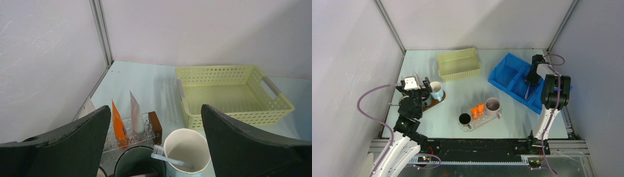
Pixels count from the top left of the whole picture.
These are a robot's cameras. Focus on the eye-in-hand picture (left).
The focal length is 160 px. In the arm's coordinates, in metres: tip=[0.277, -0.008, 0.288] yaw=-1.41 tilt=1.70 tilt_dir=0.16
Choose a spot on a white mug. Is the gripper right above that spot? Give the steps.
White mug: at (186, 147)
Going straight down, the gripper lands at: (156, 154)
Offset right in the image ≈ 0.059 m
Offset up in the image ≈ 0.057 m
Image right, in the arm's axes = (cos(yaw), sin(yaw)) = (cos(-1.41), sin(-1.41)) = (0.160, -0.987)
Image up, in the arm's axes = (-sin(yaw), cos(yaw)) = (0.987, 0.160)
Move = offset right × image right + offset up × image up = 0.059 × (0.160, -0.987) + 0.057 × (0.987, 0.160) = (0.066, -0.049) m
New position = tip + move = (0.277, -0.008) + (0.066, -0.049) = (0.343, -0.057) m
Length of the move = √(0.066² + (-0.049)²) = 0.082 m
Lined up (within 0.02 m)? 0.082 ≥ 0.02, so no
